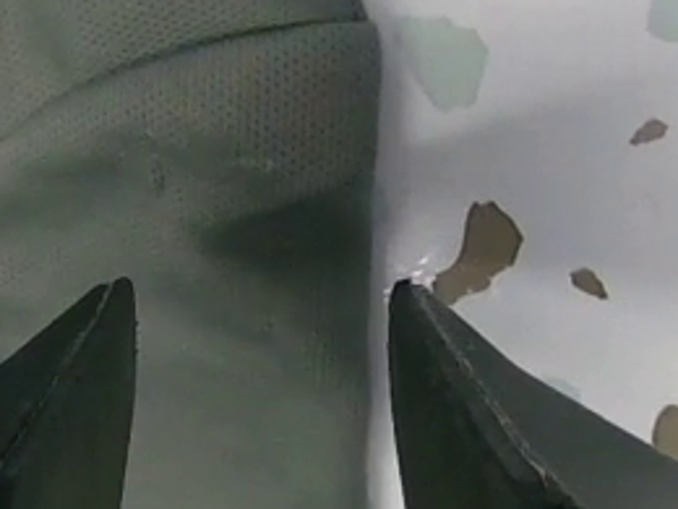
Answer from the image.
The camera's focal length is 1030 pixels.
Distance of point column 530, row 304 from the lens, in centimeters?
I'd estimate 16.3 centimeters.

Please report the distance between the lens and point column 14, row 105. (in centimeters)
17.1 centimeters from the camera.

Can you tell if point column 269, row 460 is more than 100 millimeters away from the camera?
Yep.

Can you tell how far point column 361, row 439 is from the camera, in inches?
Roughly 7.2 inches.

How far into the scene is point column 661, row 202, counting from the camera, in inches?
About 5.9 inches from the camera.

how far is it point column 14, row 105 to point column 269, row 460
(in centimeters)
Close to 7.8 centimeters.

